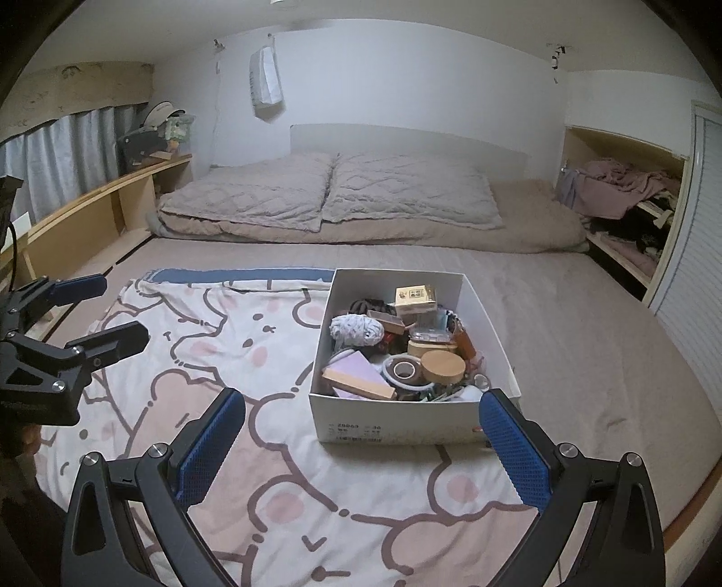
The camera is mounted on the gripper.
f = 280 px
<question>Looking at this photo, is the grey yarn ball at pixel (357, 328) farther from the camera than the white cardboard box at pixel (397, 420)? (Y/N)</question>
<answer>Y.</answer>
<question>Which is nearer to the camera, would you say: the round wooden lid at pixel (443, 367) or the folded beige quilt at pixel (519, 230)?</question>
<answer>The round wooden lid.</answer>
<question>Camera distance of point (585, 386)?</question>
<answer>43.0 cm.</answer>
